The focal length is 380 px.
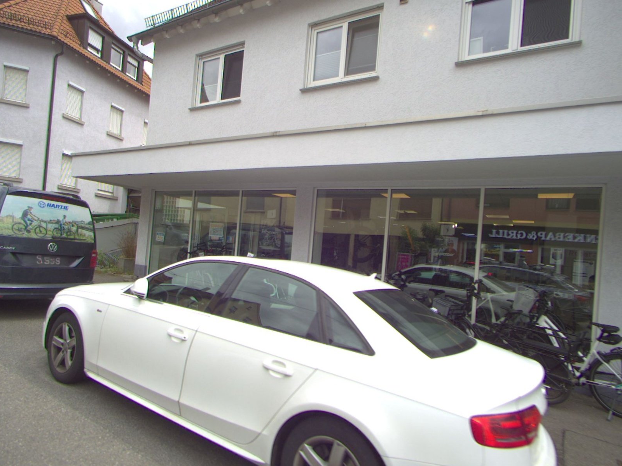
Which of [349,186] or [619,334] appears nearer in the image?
[619,334]

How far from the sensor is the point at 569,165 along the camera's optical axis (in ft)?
15.3

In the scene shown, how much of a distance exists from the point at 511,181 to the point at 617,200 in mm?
1216

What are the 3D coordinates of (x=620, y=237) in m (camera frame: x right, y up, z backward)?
(3.92, -0.06, -5.04)

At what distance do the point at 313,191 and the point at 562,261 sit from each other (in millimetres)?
7000

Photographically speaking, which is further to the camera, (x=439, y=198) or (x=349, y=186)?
(x=439, y=198)

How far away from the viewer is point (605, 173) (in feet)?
16.2

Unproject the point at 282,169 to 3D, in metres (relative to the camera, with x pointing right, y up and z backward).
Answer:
(-0.45, 0.95, -5.96)

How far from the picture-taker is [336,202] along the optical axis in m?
11.0

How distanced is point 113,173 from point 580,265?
36.7 ft

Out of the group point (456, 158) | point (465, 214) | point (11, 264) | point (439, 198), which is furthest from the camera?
point (465, 214)

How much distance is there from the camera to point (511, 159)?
444 centimetres

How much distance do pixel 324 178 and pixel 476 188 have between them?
240cm

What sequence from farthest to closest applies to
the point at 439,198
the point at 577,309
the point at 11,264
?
the point at 577,309 → the point at 439,198 → the point at 11,264

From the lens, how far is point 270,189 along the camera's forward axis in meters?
7.82

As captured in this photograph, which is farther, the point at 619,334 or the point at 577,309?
the point at 577,309

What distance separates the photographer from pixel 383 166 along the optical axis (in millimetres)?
5181

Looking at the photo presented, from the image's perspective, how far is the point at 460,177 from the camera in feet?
18.9

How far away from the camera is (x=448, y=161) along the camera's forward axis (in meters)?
4.69

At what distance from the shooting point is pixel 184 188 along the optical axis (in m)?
9.05

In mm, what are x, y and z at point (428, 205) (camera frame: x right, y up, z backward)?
(3033, 691, -10136)

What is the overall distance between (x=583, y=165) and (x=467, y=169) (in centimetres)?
125

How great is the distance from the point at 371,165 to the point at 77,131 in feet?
55.2
